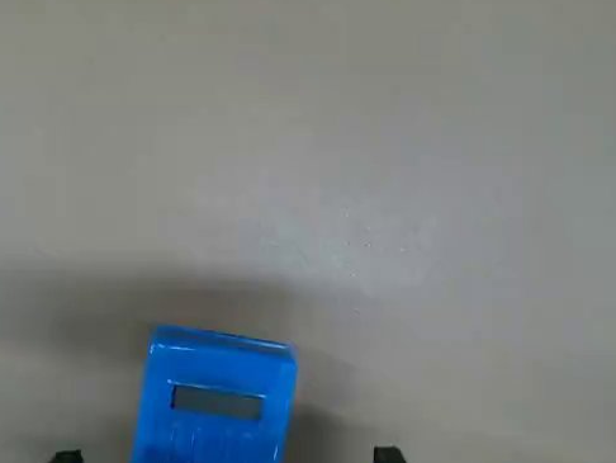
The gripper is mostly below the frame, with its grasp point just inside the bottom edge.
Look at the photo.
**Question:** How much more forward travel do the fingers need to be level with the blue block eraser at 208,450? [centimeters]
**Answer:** ~1.1 cm

